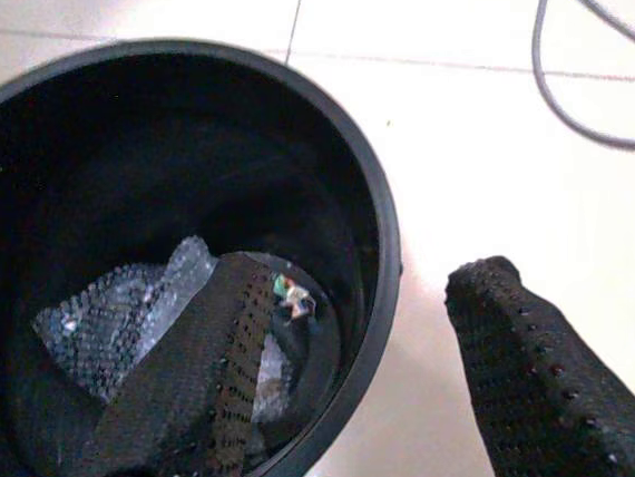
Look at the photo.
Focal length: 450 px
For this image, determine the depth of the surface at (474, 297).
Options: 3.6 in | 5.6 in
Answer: 3.6 in
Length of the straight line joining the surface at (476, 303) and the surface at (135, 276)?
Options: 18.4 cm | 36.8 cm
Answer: 36.8 cm
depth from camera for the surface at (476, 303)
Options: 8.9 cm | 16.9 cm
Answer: 8.9 cm
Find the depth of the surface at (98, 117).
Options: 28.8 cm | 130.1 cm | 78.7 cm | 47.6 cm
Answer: 28.8 cm
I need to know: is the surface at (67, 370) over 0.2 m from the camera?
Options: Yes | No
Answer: Yes
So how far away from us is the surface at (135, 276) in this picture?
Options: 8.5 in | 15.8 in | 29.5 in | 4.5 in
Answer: 15.8 in
